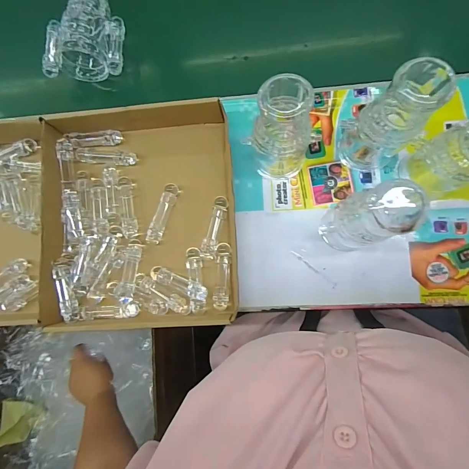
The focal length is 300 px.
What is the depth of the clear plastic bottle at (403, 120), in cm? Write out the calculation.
Endpoints: (344, 164), (449, 64)
True size ≈ 17.5 cm
Size in pixels = √((449 - 344)² + (164 - 64)²) = 145 px
Distance = focal length × true size / size in pixels = 300 × 17.5 / 145 = 36.2 cm
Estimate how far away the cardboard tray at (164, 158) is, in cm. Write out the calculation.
Endpoints: (143, 104), (143, 327)
True size ≈ 33.6 cm
Size in pixels = 327 - 104 = 223 px
Distance = focal length × true size / size in pixels = 300 × 33.6 / 223 = 45.2 cm
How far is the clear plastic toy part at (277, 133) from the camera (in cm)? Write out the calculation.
Endpoints: (292, 73), (272, 179)
True size ≈ 13.5 cm
Size in pixels = √((292 - 272)² + (179 - 73)²) = 108 px
Distance = focal length × true size / size in pixels = 300 × 13.5 / 108 = 37.5 cm
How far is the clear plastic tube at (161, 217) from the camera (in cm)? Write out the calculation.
Endpoints: (174, 184), (151, 244)
True size ≈ 9.8 cm
Size in pixels = √((174 - 151)² + (244 - 184)²) = 64 px
Distance = focal length × true size / size in pixels = 300 × 9.8 / 64 = 45.9 cm
